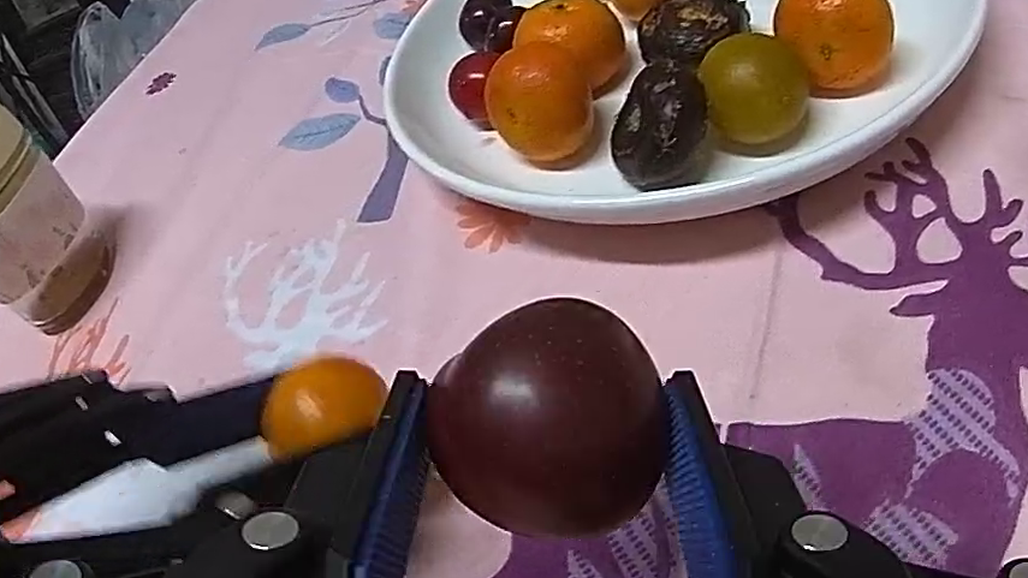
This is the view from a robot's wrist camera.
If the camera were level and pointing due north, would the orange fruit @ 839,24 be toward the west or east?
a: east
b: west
a

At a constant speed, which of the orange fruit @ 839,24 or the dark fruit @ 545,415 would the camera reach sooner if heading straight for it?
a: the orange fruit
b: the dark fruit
b

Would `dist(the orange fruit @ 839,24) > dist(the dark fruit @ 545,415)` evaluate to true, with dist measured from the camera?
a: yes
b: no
a

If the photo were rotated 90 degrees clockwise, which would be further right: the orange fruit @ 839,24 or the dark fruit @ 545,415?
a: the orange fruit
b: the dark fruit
a

